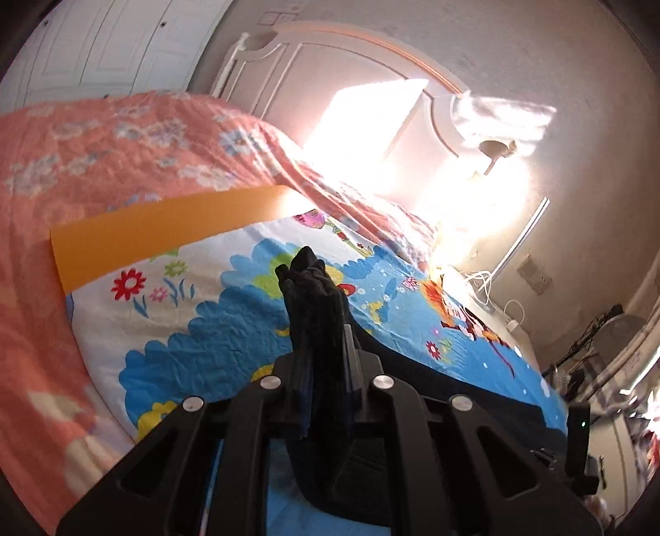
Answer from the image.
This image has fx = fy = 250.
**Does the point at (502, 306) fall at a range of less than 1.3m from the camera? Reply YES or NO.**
YES.

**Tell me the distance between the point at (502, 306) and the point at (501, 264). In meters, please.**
Around 0.221m.

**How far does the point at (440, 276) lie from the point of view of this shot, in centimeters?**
Around 81.7cm.

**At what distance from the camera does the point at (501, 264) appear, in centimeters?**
Around 78.1cm.

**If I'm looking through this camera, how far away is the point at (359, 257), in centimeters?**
Around 56.1cm.

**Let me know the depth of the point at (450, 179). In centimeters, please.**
Around 82.4cm.

